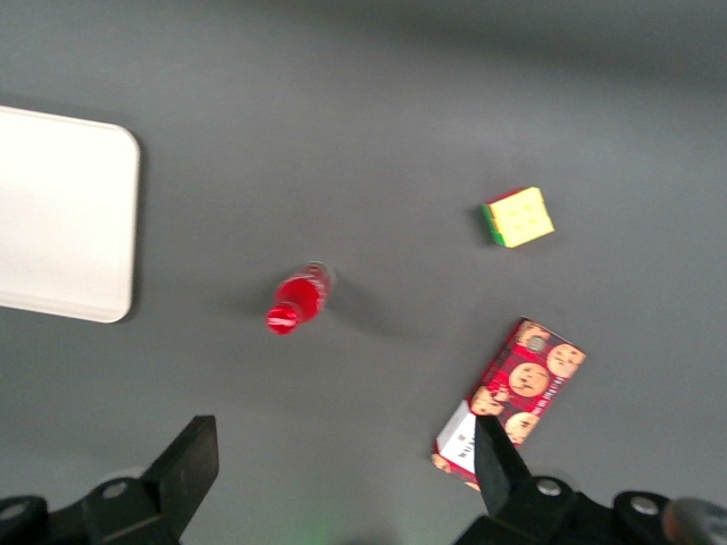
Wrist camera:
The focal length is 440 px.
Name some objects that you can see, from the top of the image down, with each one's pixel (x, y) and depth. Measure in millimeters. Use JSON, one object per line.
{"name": "white tray", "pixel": [68, 186], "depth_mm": 580}
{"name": "yellow puzzle cube", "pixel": [517, 218], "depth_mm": 517}
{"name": "red bottle", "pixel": [301, 296], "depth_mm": 460}
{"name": "red cookie box", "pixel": [534, 362], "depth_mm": 567}

